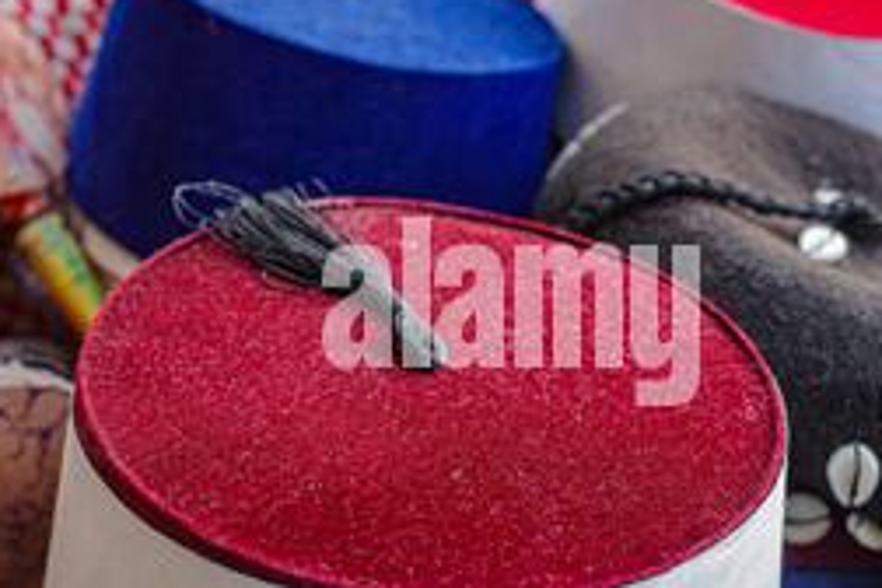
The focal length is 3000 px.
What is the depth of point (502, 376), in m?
0.780
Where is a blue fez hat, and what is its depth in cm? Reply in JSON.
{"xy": [306, 71], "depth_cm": 94.5}
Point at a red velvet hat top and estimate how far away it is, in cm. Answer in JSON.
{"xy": [414, 442], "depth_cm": 75.2}
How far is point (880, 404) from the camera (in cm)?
85.2
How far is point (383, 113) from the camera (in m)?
0.955
